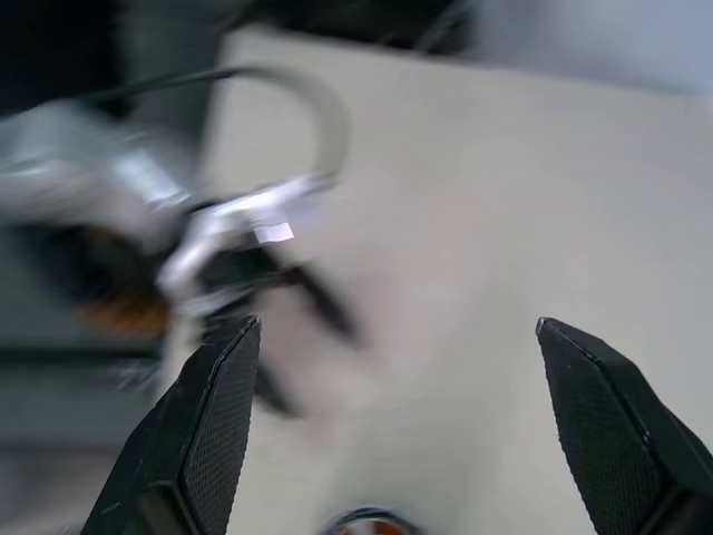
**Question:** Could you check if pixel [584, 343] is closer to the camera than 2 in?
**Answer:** no

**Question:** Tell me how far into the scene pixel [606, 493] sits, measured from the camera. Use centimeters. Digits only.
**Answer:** 7.3

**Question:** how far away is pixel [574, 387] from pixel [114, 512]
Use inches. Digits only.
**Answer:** 3.2

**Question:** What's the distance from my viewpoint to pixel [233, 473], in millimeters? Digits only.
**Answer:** 80

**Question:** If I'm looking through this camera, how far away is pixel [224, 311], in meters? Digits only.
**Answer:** 0.294

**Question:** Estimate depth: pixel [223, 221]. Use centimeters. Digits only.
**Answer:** 27.5

